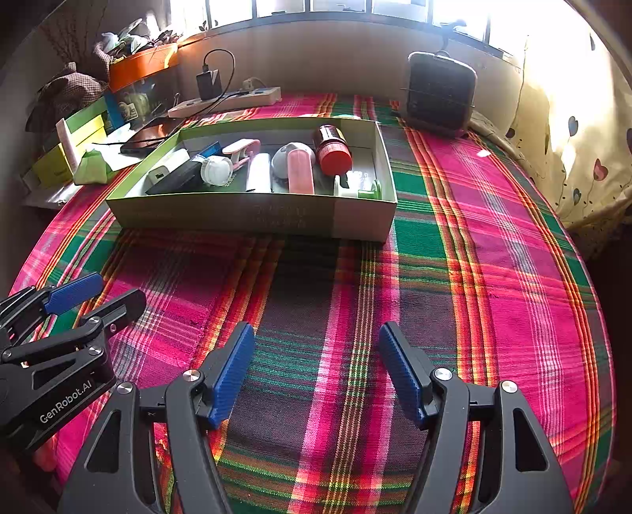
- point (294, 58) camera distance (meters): 0.418
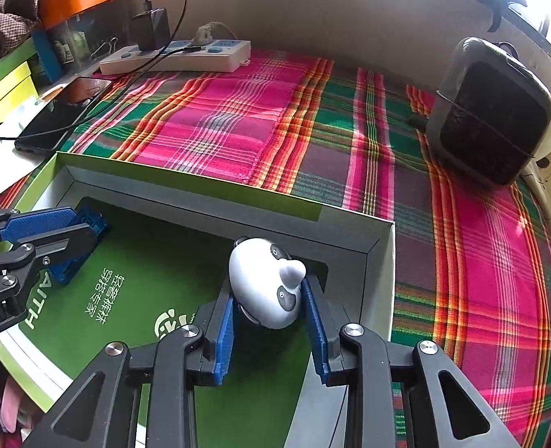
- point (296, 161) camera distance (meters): 0.185
